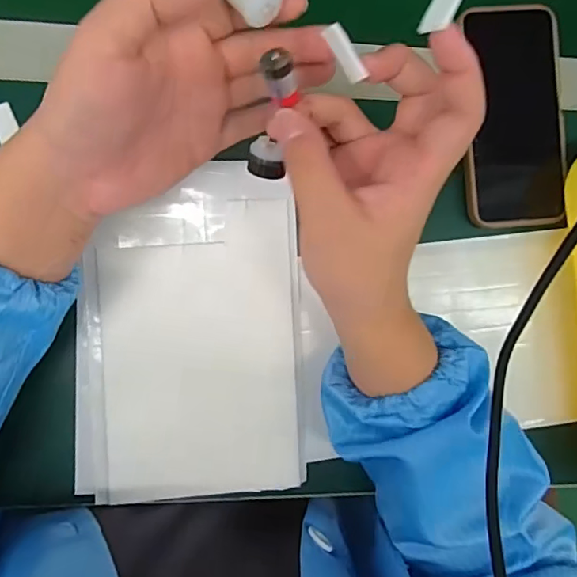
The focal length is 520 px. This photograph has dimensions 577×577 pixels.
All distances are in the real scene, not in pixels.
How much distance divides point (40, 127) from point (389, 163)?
17.1 cm

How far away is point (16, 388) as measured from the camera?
30.8 cm

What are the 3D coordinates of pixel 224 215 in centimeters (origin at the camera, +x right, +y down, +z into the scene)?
(-4.6, -5.2, 36.9)

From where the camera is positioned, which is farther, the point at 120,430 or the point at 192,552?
the point at 120,430

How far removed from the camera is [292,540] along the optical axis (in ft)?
1.14

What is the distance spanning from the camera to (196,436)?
38.0 centimetres

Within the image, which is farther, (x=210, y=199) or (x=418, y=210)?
(x=210, y=199)

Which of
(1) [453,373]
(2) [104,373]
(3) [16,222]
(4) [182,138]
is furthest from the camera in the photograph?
(2) [104,373]

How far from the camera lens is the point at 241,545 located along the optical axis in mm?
339

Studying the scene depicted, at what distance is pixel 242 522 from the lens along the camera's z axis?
36.5 centimetres

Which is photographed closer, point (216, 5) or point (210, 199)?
point (216, 5)

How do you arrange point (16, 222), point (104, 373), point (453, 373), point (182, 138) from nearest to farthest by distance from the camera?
point (16, 222)
point (182, 138)
point (453, 373)
point (104, 373)

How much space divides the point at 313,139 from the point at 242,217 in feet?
0.41

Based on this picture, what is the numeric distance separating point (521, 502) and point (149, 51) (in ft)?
1.06

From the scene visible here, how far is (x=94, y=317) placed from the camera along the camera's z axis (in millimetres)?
360

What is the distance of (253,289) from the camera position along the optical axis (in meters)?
0.38

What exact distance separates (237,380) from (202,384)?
2.6 cm

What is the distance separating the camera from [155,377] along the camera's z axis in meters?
0.38

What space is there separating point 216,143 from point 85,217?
0.289 ft

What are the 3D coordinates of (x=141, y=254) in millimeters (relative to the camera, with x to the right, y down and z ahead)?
(-103, -24, 361)

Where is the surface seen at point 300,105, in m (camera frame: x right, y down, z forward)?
(0.006, -0.096, 0.270)

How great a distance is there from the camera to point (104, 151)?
0.804 ft

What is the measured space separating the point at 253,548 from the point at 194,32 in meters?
0.30
